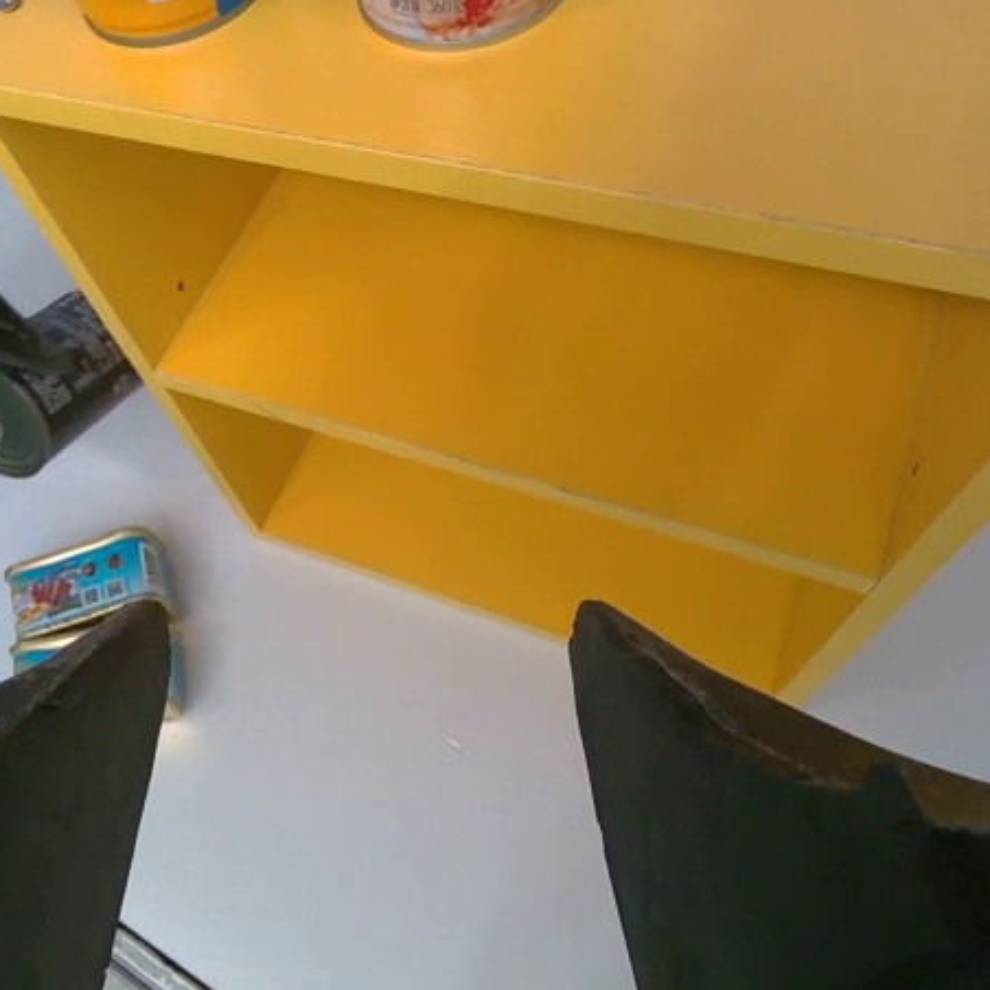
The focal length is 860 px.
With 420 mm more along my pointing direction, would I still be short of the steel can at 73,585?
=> No
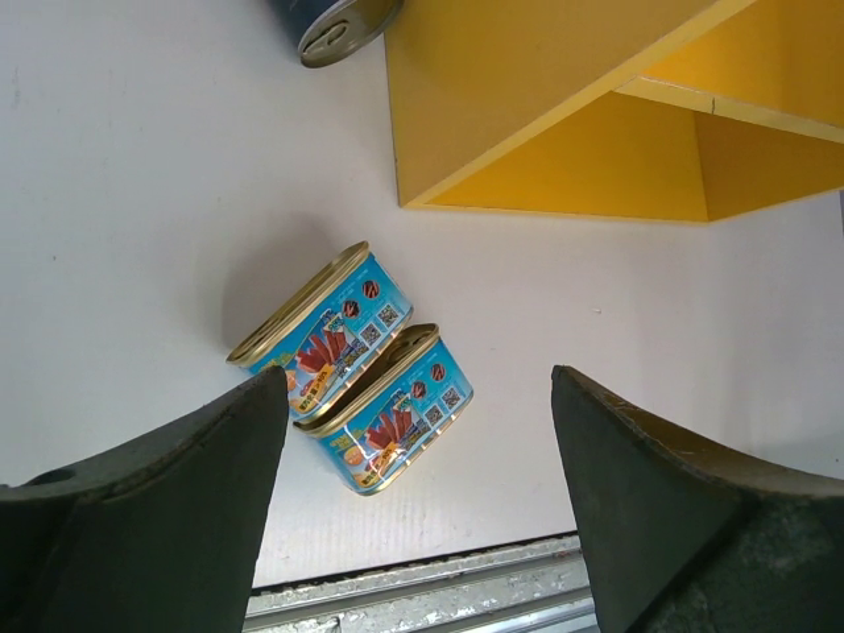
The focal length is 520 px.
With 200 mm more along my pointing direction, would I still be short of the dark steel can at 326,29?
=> Yes
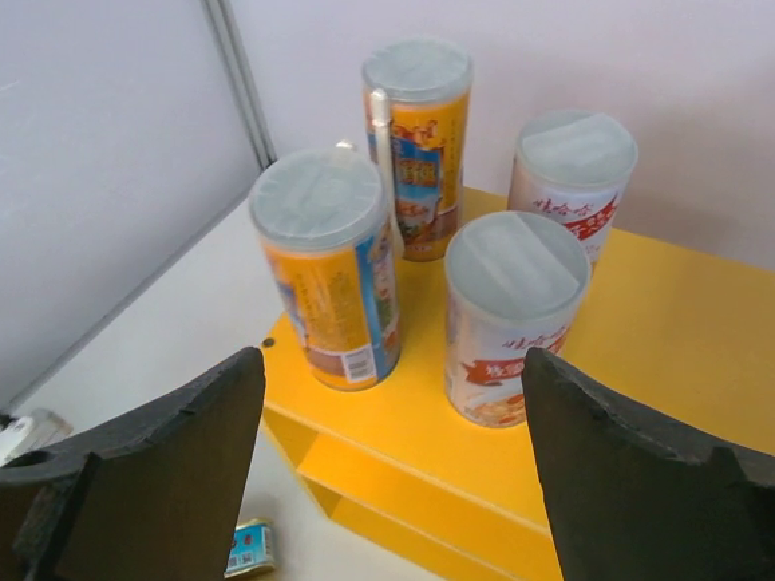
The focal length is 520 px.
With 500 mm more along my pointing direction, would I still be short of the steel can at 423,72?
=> No
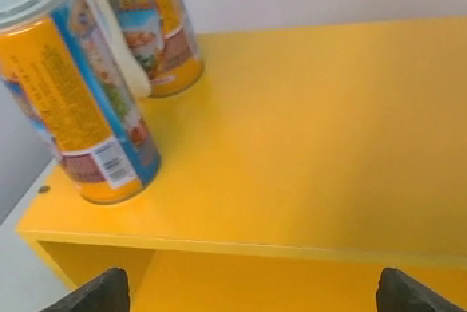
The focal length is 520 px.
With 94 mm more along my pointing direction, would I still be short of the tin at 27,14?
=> Yes
